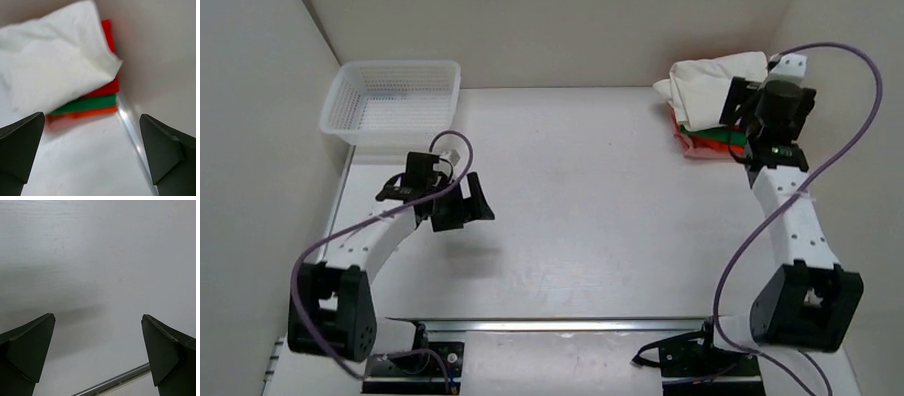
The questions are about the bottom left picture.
<question>Relative to my gripper, is the metal rail @ x=118, y=379 on the left or the right?</question>
<answer>Right.</answer>
